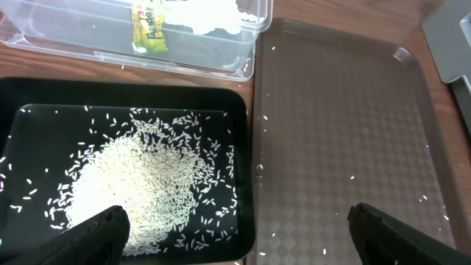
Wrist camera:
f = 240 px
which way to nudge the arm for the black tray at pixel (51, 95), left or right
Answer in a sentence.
Compared with the jaws, the black tray at pixel (51, 95) is off to the left.

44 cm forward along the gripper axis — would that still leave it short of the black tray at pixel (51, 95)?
nope

